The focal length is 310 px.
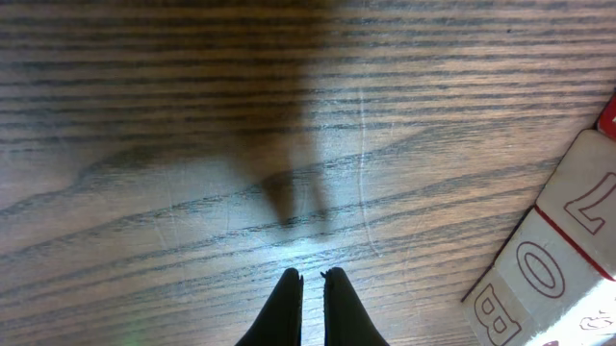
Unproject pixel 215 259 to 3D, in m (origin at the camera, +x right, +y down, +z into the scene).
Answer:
(-0.031, 0.029, 0.104)

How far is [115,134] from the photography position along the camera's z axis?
0.241ft

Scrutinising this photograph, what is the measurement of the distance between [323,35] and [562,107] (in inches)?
2.67

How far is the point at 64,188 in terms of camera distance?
0.265 ft

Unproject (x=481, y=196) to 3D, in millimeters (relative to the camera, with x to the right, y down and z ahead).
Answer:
(55, 7, 100)

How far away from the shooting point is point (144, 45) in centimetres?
6.3

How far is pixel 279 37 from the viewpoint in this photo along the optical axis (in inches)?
2.54

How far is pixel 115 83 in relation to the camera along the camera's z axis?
0.066 m

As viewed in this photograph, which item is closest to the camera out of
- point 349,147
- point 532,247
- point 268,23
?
point 268,23

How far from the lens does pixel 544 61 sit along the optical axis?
7.4 cm

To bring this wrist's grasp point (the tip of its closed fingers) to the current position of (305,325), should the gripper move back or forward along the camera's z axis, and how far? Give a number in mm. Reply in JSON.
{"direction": "forward", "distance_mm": 41}

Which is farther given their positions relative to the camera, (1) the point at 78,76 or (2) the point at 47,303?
(2) the point at 47,303

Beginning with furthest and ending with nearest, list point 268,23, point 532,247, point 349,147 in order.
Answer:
point 532,247, point 349,147, point 268,23

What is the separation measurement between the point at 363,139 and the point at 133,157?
58 millimetres

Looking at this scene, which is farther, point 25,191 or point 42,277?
point 42,277

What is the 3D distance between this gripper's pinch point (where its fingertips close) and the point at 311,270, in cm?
1.8

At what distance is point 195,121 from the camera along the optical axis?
74 millimetres

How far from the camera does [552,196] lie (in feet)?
0.318

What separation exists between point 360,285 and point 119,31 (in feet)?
0.365

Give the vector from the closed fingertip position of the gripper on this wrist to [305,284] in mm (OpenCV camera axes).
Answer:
(0, 9, 23)

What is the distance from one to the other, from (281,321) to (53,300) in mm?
96

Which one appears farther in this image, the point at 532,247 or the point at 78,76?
the point at 532,247

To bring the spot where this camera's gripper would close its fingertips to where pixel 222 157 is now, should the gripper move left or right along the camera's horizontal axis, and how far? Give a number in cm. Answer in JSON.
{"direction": "left", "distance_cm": 2.1}

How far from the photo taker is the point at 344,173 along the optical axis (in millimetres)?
88

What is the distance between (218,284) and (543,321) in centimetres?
10.8

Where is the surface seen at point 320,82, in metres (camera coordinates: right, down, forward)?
(0.003, -0.021, 0.071)

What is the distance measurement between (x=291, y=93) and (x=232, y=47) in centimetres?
1.6
